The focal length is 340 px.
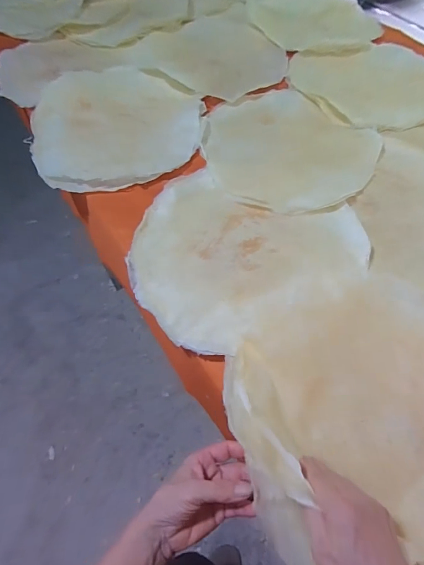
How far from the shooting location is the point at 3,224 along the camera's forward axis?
5.187 ft

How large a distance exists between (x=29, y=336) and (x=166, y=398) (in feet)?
1.86

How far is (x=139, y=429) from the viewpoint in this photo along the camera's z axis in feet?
3.80

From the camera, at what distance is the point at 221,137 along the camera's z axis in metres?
0.70

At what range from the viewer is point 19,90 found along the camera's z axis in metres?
0.81

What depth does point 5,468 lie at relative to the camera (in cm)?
112.8

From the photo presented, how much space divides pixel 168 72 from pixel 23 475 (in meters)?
1.27

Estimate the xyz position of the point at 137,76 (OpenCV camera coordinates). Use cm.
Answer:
(-17.3, -48.0, 78.8)

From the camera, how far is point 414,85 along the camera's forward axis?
797 millimetres

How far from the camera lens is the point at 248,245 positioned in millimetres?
568

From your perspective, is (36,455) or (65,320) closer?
(36,455)

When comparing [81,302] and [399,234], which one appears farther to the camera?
[81,302]

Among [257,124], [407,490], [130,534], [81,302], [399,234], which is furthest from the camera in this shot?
[81,302]

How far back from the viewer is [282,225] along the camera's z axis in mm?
586

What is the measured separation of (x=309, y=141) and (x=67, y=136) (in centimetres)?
48.8

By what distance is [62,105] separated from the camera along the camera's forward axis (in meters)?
0.73

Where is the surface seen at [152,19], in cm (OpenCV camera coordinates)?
(-16.9, -75.0, 96.4)

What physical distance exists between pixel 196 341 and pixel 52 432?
0.95 meters

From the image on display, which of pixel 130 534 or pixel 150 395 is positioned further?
pixel 150 395

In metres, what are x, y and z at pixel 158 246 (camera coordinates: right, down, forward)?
(-0.087, -0.059, 0.553)

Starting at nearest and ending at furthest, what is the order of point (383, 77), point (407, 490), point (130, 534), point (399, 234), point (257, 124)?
point (130, 534)
point (407, 490)
point (399, 234)
point (257, 124)
point (383, 77)

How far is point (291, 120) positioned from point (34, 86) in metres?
0.62

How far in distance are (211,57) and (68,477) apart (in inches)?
50.62
